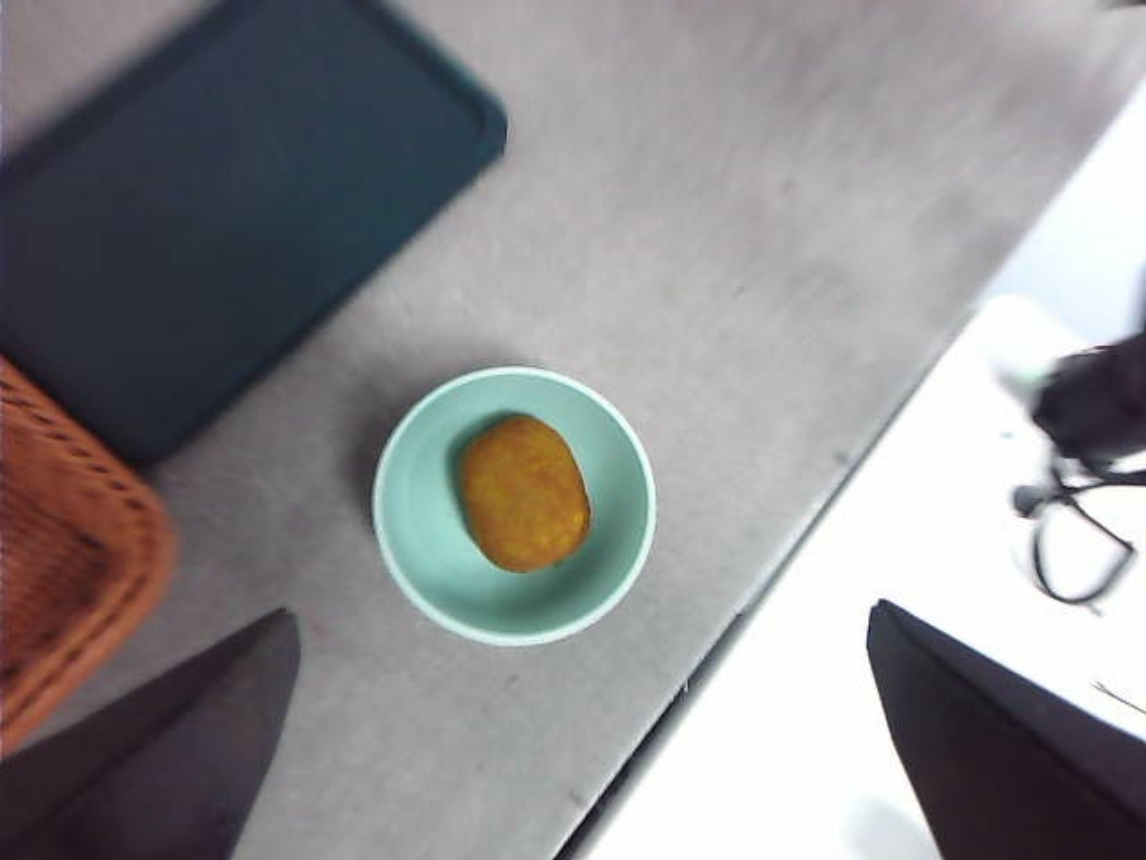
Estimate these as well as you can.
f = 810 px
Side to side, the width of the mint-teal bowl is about 4.8 inches.
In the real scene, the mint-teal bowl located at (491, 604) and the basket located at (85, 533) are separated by 6.8 inches, point to point.
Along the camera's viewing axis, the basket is 13.6 inches out.
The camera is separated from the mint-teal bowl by 14.3 inches.
